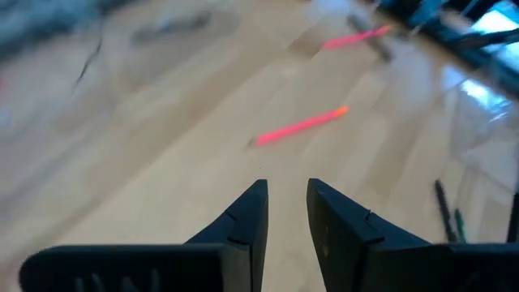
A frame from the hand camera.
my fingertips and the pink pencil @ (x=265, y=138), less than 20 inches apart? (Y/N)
Y
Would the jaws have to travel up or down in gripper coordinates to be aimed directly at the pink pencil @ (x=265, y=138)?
down
